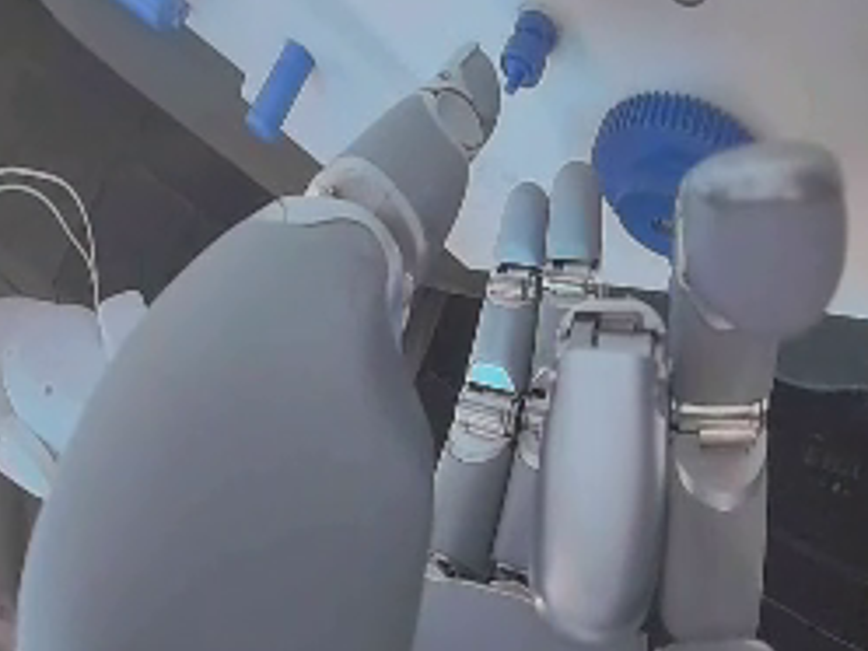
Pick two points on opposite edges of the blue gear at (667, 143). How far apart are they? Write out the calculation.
True size ≈ 3.7 cm
Opposite edges: (616, 213), (702, 98)
Size in the image = √((702 - 616)² + (213 - 98)²) = 144 px
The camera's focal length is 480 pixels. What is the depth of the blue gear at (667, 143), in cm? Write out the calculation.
Depth = focal length · true size / size in the image = 480 · 3.7 / 144 = 12.3 cm
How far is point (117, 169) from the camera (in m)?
1.176
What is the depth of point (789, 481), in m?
0.523
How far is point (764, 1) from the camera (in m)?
0.077
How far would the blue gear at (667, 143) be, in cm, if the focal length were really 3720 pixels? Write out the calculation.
Depth = focal length · true size / size in the image = 3720 · 3.7 / 144 = 95.6 cm
